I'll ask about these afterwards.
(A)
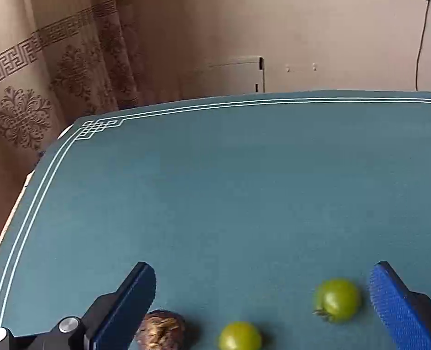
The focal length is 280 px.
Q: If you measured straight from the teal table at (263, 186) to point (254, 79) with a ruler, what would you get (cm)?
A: Roughly 119.0cm.
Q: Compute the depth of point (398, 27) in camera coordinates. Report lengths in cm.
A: Roughly 112.9cm.
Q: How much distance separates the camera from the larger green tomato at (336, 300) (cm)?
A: Roughly 17.5cm.
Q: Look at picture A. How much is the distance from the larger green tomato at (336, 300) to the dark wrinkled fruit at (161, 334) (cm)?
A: Roughly 12.7cm.
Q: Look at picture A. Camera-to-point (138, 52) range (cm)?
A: Roughly 125.6cm.
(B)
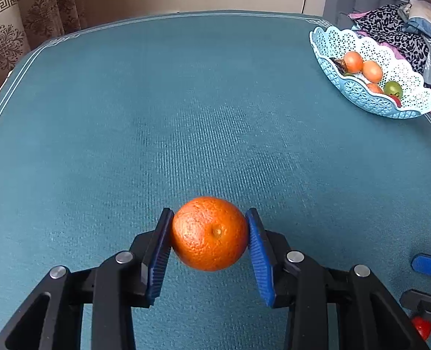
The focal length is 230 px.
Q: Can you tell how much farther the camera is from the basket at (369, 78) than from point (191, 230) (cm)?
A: Roughly 18.4cm.
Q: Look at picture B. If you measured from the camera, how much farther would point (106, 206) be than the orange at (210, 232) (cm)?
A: Roughly 6.3cm.
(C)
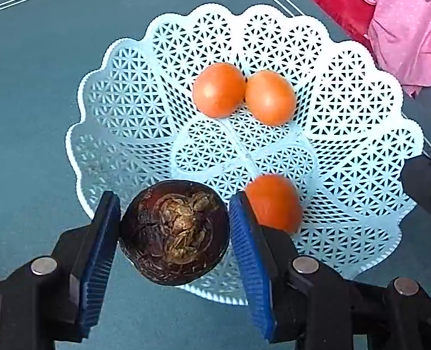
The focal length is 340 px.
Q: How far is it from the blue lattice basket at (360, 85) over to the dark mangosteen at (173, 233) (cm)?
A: Roughly 19.2cm.
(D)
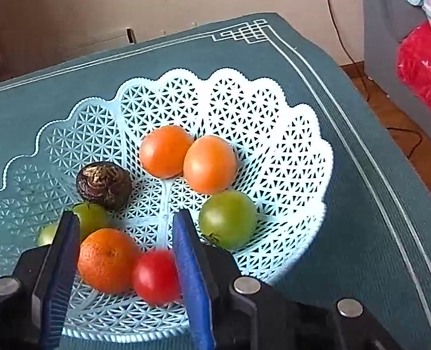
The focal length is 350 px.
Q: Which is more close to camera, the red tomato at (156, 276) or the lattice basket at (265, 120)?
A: The red tomato.
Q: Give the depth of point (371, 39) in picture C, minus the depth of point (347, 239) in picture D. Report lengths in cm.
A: 89.9cm.
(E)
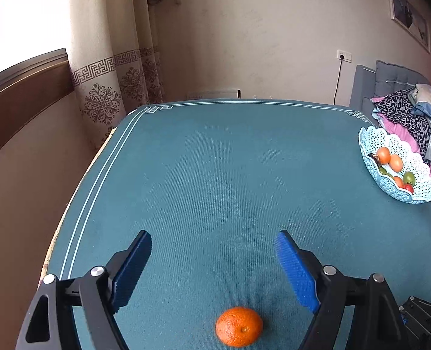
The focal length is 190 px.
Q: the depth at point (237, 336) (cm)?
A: Roughly 10.7cm.
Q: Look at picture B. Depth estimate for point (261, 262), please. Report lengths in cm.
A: Roughly 8.3cm.
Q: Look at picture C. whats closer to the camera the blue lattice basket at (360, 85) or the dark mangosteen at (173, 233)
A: The dark mangosteen.
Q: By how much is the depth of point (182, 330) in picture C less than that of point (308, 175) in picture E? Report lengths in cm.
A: 9.7cm.
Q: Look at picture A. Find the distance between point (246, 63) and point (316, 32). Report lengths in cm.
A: Roughly 38.5cm.
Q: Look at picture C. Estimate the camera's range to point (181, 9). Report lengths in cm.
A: Roughly 33.7cm.
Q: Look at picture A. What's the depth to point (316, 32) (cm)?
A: Roughly 121.2cm.
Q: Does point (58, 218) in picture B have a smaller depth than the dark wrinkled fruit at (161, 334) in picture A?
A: Yes.
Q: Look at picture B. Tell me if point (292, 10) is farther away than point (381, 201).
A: Yes.
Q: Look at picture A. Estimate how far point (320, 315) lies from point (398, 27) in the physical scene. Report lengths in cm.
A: Roughly 157.4cm.
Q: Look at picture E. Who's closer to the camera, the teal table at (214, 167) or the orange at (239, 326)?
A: The orange.
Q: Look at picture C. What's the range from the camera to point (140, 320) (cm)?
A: Roughly 18.5cm.
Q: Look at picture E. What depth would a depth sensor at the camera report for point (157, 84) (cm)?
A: Roughly 97.6cm.
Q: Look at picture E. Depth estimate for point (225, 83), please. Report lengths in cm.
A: Roughly 134.9cm.
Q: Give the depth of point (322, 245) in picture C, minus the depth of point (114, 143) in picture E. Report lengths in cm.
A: -15.8cm.
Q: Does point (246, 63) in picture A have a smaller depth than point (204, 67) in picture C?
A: No.
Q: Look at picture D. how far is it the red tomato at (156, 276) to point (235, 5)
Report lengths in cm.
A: Roughly 143.2cm.
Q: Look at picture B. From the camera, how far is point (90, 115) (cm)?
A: Roughly 21.5cm.
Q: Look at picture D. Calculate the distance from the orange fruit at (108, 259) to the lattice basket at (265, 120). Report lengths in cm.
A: Roughly 14.1cm.
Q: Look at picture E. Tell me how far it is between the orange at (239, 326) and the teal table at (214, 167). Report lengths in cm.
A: Roughly 22.5cm.
